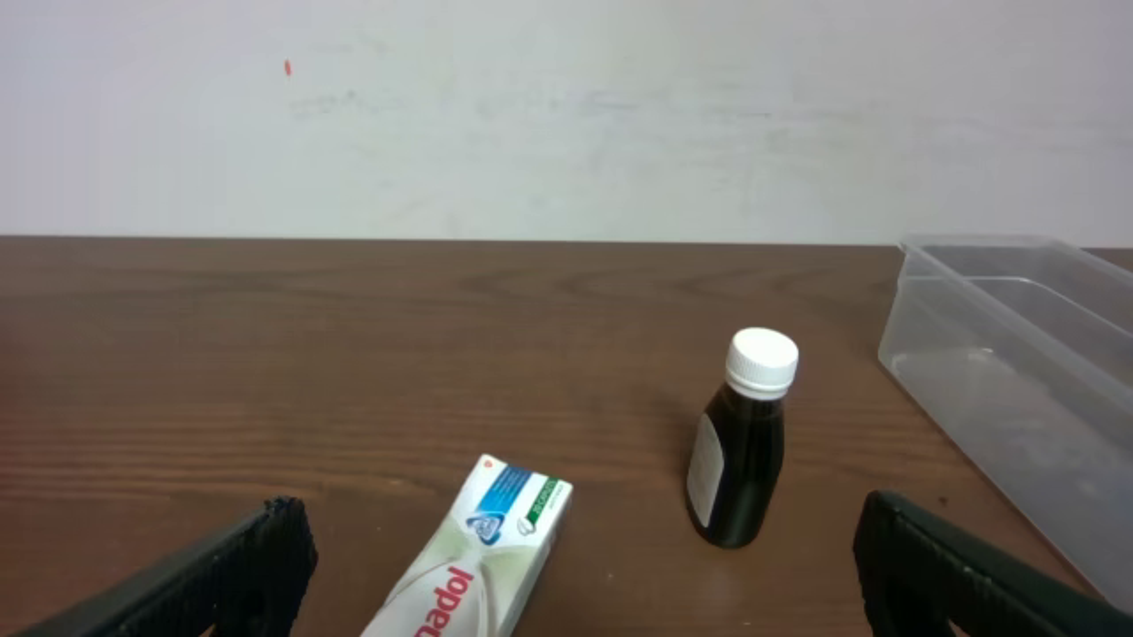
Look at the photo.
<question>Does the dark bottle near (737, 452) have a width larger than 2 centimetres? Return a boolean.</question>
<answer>True</answer>
